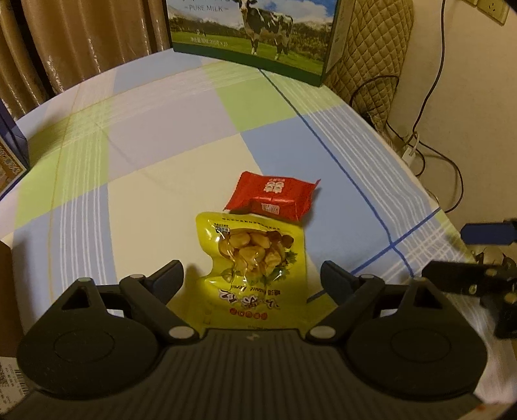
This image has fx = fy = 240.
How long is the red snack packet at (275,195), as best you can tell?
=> 6.2cm
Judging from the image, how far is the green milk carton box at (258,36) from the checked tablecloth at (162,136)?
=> 19.1cm
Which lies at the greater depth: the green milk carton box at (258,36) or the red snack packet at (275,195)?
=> The green milk carton box
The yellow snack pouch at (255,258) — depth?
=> 15.5cm
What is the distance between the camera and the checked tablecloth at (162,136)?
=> 23.8cm
